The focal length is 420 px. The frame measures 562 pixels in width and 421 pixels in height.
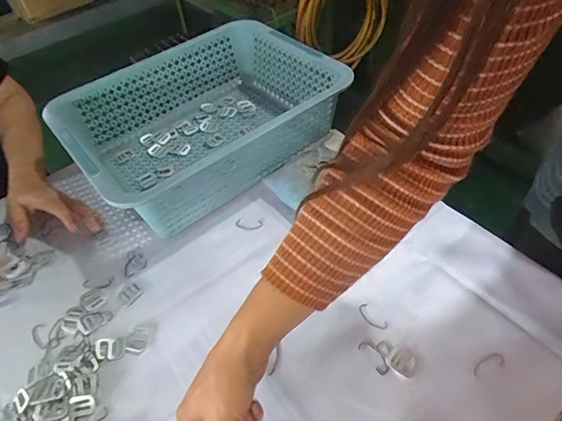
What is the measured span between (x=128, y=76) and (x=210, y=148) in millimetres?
173

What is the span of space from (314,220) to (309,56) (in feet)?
1.44

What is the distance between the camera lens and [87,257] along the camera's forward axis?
1.857ft

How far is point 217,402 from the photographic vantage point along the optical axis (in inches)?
12.08

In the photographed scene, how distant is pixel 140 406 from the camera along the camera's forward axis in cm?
43.6

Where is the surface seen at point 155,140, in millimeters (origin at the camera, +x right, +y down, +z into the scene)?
(-218, -121, 722)

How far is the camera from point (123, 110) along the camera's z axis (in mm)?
692

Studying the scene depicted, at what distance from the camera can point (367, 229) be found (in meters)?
0.33

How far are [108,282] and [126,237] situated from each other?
0.245ft

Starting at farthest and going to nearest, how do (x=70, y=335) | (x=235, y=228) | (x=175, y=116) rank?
(x=175, y=116) > (x=235, y=228) > (x=70, y=335)

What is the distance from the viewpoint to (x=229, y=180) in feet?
1.91

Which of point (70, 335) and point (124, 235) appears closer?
point (70, 335)

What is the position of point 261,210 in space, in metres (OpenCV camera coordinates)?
(-0.029, 0.000, 0.600)

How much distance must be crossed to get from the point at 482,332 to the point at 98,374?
0.42 metres

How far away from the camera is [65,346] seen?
0.48 meters

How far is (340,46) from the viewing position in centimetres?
154.0

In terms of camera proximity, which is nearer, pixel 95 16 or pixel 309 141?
pixel 309 141

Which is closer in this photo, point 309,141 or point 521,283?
point 521,283

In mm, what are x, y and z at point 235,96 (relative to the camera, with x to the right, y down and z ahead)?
(-87, -219, 800)

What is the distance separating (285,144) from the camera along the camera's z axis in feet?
2.02

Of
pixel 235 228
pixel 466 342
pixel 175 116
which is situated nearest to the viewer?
pixel 466 342

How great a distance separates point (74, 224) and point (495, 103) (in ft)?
1.73

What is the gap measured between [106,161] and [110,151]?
0.068ft
